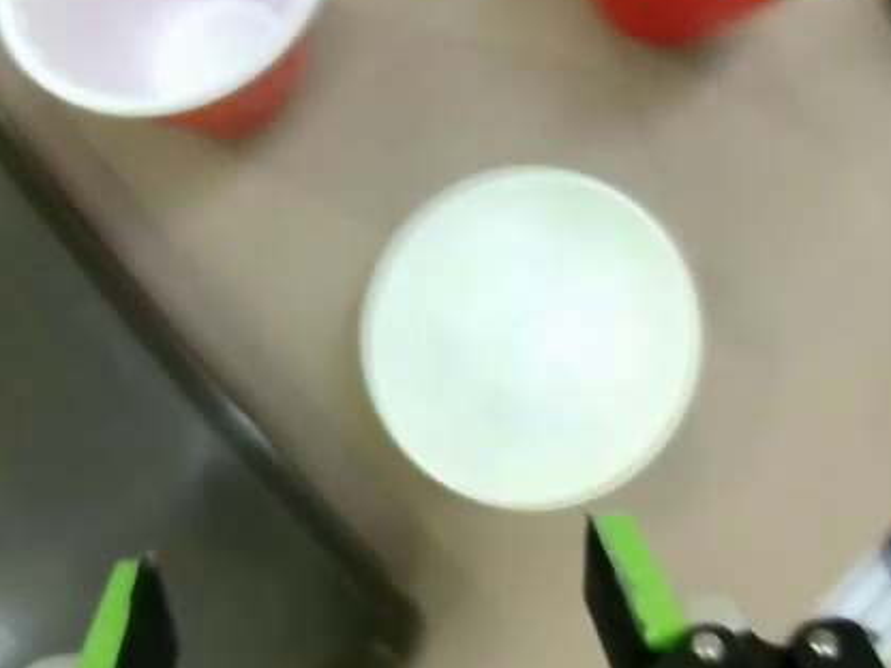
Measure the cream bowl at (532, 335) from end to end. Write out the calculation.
Physical size ≈ 11.3 cm
Endpoints: (531, 168), (531, 510)
Size in the image = 510 - 168 = 342 px
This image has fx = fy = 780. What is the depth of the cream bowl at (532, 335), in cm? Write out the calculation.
Distance from the camera = focal length × physical size / size in the image = 780 × 11.3 / 342 = 25.8 cm
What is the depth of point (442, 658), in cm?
28.9
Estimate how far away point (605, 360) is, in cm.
24.8
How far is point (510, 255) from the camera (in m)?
0.252
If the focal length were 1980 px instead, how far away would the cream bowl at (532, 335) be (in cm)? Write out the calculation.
Distance from the camera = focal length × physical size / size in the image = 1980 × 11.3 / 342 = 65.4 cm
